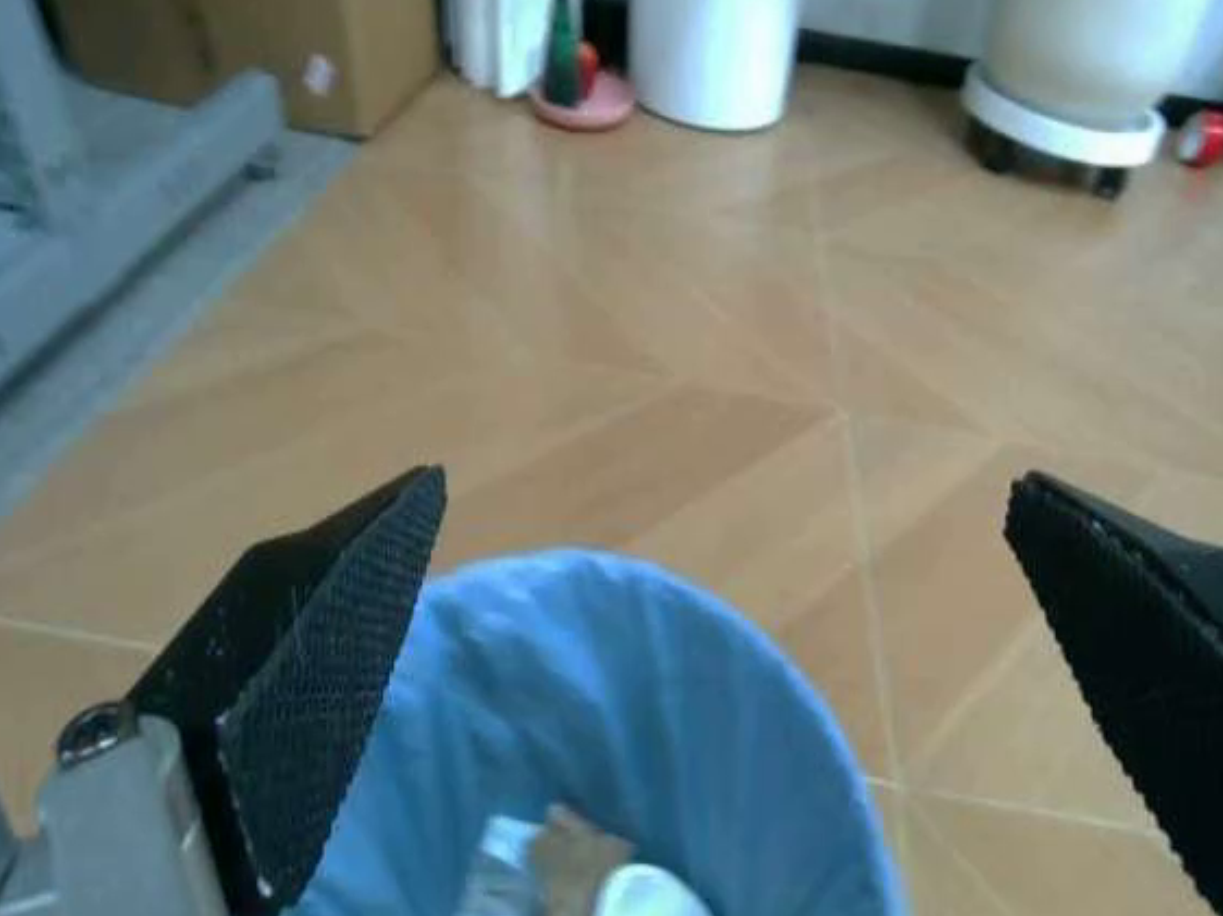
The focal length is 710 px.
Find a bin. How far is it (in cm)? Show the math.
Pixel: (714, 22)
Edges: (632, 44), (795, 44)
Apparent size = 795 − 632 = 163 px
Physical size ≈ 33.2 cm
Distance from the camera = focal length × physical size ÷ apparent size = 710 × 33.2 ÷ 163 = 144.6 cm
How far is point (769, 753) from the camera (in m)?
0.32
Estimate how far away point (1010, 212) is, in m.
1.35
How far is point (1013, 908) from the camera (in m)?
0.52
